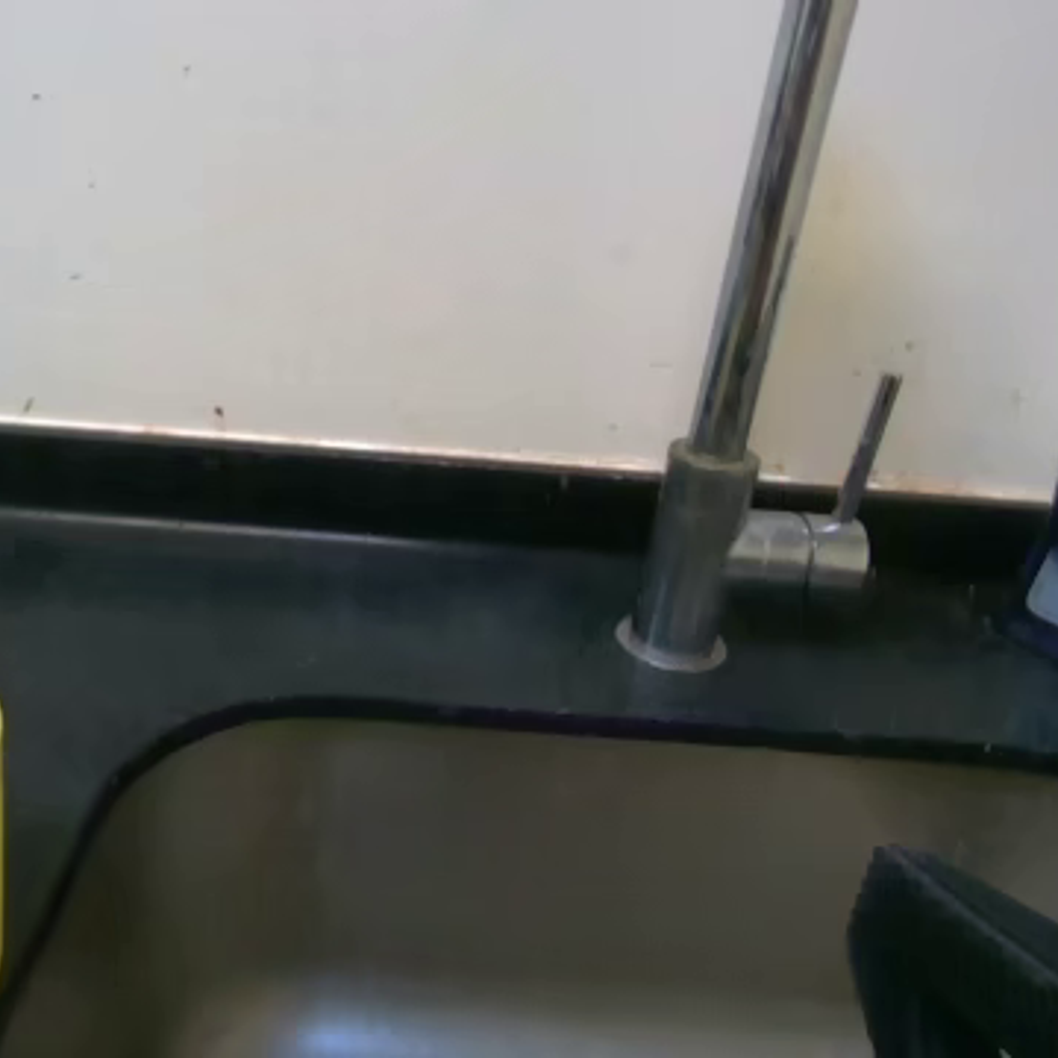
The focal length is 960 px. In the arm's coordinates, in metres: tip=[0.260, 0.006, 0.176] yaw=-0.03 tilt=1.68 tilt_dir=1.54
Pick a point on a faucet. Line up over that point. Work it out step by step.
Faucet: at (759, 324)
Going straight down, the gripper lands: below the picture
Offset right in the picture ≈ 0.126 m
Offset up in the picture ≈ 0.310 m
Picture right, in the arm's axes = (cos(yaw), sin(yaw)) = (cos(-0.03), sin(-0.03)) = (1.000, -0.030)
Picture up, in the arm's axes = (-sin(yaw), cos(yaw)) = (0.030, 1.000)
Move = offset right * picture right + offset up * picture up = 0.126 * (1.000, -0.030) + 0.310 * (0.030, 1.000) = (0.135, 0.306) m
Target = tip + move = (0.260, 0.006) + (0.135, 0.306) = (0.395, 0.312) m
Distance to move = sqrt(0.135^2 + 0.306^2) = 0.334 m
Lined up before moving (within 0.02 m)? 0.334 >= 0.02, so no
